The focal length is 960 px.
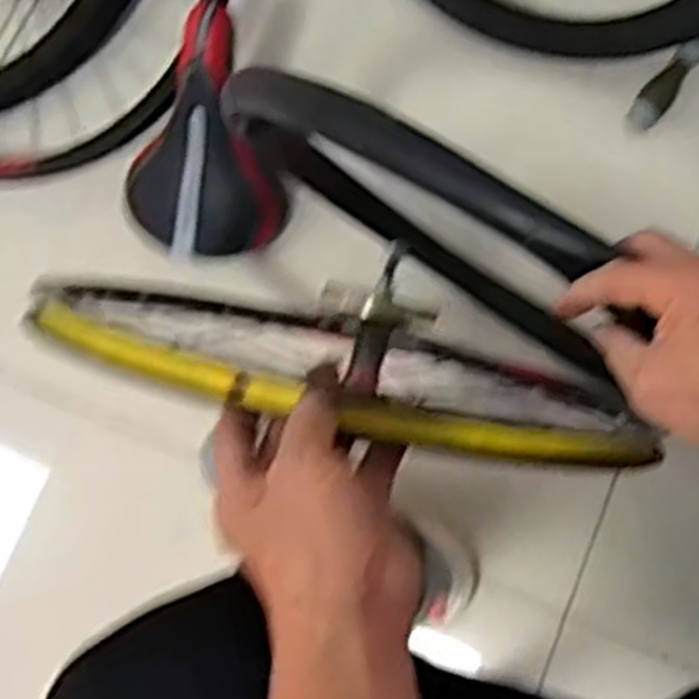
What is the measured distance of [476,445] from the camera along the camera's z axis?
545mm

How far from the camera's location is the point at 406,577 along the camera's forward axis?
47.0 centimetres

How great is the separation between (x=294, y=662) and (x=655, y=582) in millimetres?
577

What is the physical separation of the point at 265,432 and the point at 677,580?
1.724ft

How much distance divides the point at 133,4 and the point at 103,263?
274 mm

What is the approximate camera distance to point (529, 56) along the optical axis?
3.201ft

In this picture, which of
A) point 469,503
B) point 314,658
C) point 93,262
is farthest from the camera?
point 93,262

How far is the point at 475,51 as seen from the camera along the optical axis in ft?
3.274

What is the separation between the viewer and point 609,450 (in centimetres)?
56.6

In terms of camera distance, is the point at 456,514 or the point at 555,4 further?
the point at 555,4

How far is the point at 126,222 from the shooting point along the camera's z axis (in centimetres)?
102.3

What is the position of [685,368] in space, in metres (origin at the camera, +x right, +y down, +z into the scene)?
(0.161, 0.011, 0.446)

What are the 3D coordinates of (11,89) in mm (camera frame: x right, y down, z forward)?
(-344, -274, 1061)

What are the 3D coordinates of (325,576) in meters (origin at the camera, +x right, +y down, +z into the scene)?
(-0.007, 0.094, 0.437)

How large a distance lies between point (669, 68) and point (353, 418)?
1.922ft

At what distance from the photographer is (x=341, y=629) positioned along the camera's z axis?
1.407ft

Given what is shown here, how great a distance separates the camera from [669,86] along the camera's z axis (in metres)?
0.907

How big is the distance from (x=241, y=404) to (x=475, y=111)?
598 mm

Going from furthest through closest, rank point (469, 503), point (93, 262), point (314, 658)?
1. point (93, 262)
2. point (469, 503)
3. point (314, 658)

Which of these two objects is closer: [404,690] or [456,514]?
[404,690]

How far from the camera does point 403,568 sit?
0.471 m

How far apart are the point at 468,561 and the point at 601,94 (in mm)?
484

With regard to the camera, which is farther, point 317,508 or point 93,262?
point 93,262
